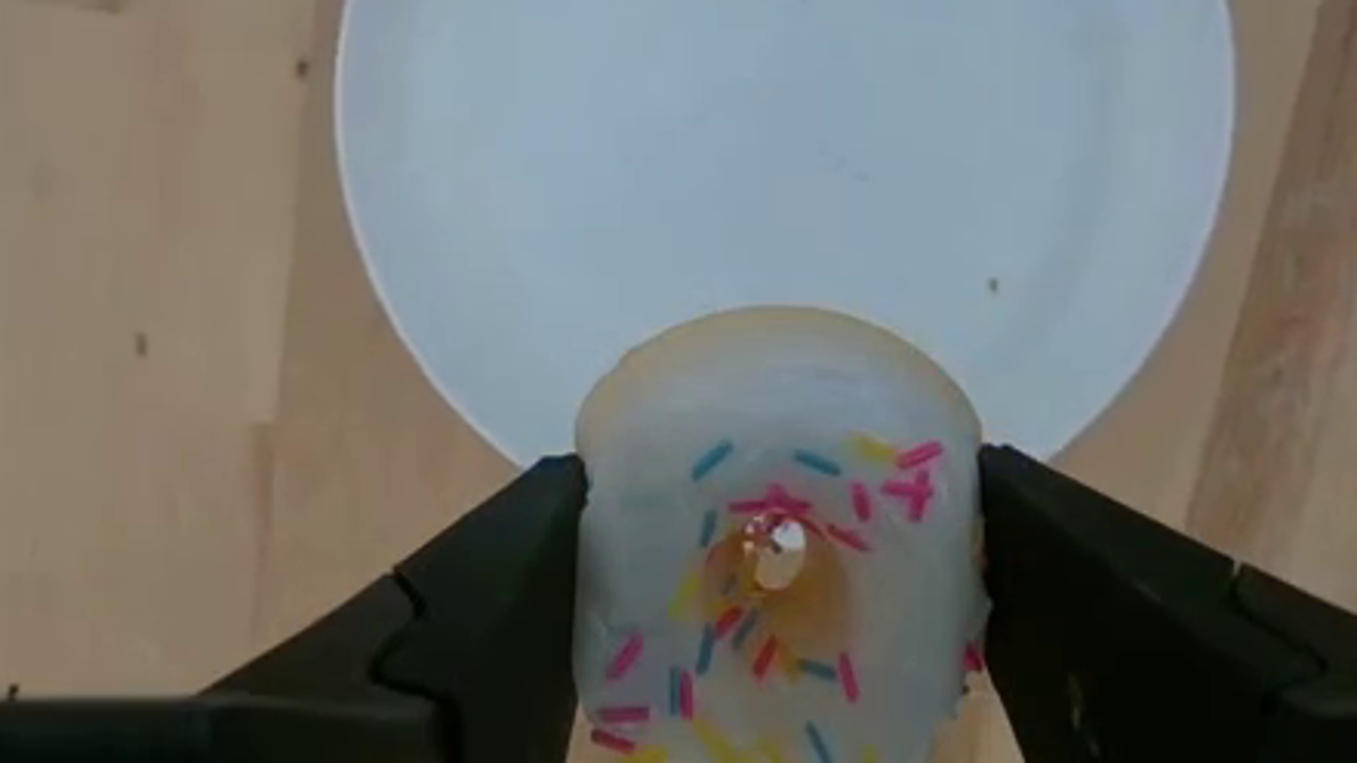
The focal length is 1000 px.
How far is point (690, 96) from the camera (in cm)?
23.6
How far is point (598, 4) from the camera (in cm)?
23.4
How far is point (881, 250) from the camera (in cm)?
24.0
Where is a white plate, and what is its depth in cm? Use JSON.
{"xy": [835, 84], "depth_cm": 23.4}
